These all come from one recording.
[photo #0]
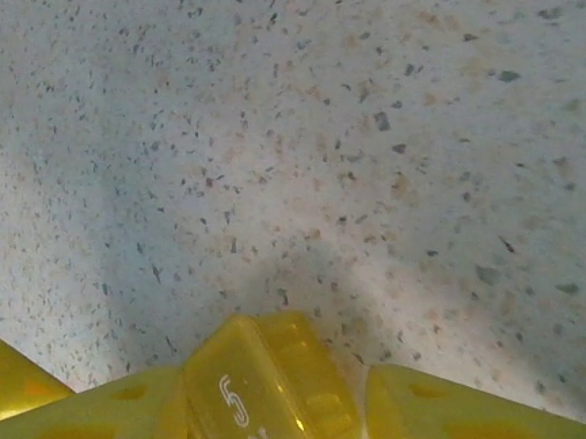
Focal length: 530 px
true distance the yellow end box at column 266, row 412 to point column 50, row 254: 5.7 inches
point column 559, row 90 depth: 3.9 inches
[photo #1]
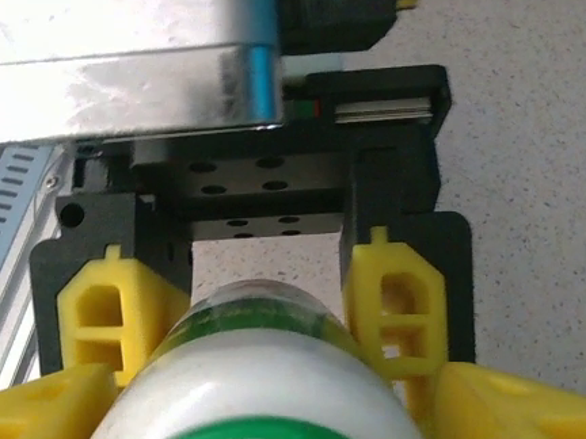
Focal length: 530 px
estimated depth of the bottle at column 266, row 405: 2.6 inches
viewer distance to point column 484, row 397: 3.1 inches
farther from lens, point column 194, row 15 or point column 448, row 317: Point column 448, row 317
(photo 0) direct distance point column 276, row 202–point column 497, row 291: 2.3 inches
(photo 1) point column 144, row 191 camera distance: 5.1 inches
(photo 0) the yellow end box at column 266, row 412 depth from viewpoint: 4.5 inches
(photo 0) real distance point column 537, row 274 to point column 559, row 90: 1.4 inches
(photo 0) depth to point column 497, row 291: 4.2 inches
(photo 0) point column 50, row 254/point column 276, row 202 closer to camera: Point column 276, row 202
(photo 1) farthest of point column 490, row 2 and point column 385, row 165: Point column 490, row 2
